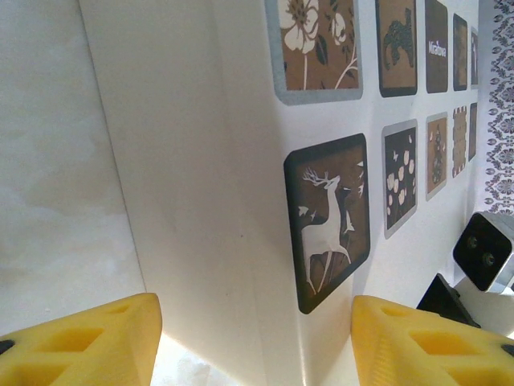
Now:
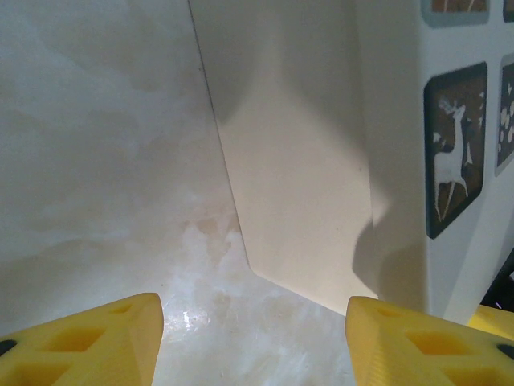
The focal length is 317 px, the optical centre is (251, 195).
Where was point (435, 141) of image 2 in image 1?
moved
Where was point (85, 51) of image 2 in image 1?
[59, 196]
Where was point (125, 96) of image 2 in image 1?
[98, 223]
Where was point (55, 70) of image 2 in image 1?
[34, 220]
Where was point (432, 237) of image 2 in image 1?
moved
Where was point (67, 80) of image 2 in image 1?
[46, 226]
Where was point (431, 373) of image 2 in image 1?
on the gripper
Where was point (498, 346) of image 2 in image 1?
on the gripper
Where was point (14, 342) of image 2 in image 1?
on the gripper
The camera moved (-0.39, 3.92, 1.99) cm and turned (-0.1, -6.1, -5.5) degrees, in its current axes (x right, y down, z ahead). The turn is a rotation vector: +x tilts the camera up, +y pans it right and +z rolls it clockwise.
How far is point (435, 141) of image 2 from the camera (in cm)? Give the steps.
Same point in image 1: it moved, so can't triangulate
Depth ~ 7.4 cm
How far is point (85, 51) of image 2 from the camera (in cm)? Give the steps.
Same point in image 1: (59, 196)
Lens distortion: small
Corrected for the turn = (59, 196) rotated by (0.1, 6.1, 5.5) degrees = (103, 180)
Parallax in y = 180 - 51 = 129 px
Pixels from centre = 180 - 195 = -15 px
Depth = (focal length * move down - pixels from centre * move ahead) / parallax = (317 * 3.92 - (-15) * 1.99) / 129 = (1242.64 - (-29.85)) / 129 = 1272.49 / 129 = 9.9 cm
